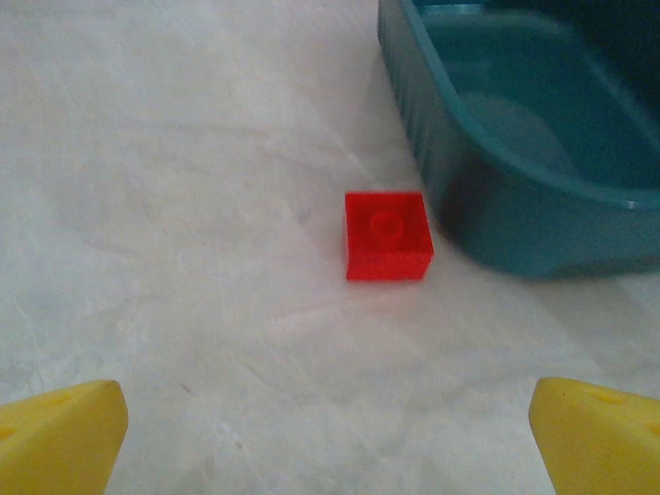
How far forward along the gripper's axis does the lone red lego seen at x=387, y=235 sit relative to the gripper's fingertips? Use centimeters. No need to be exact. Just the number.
7
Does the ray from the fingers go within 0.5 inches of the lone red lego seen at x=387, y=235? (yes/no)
No
